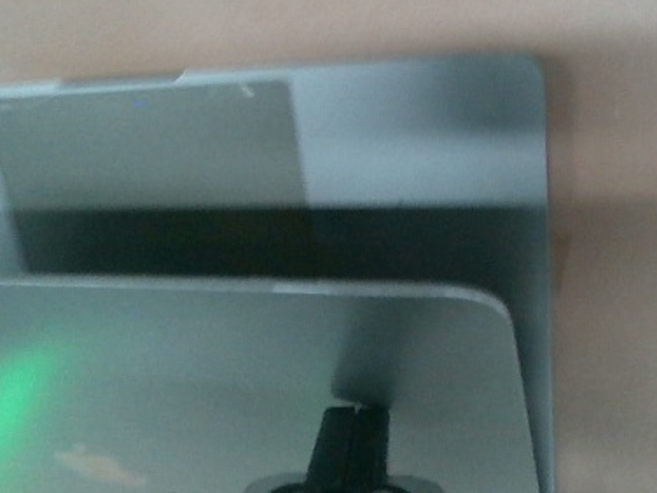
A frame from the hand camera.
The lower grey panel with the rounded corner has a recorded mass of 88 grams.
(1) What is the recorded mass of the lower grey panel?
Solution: The recorded mass of the lower grey panel is 88 grams.
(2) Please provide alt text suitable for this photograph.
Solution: A blurry close-up shows two overlapping grey panels with rounded corners against a beige surface, with a dark gripper at the bottom.
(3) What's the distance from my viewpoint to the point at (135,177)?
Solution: 262mm
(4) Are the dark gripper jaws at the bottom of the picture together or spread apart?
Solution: Together
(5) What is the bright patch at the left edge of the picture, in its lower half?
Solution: It is a patch of green light on a grey surface.
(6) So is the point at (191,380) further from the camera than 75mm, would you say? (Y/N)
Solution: Y
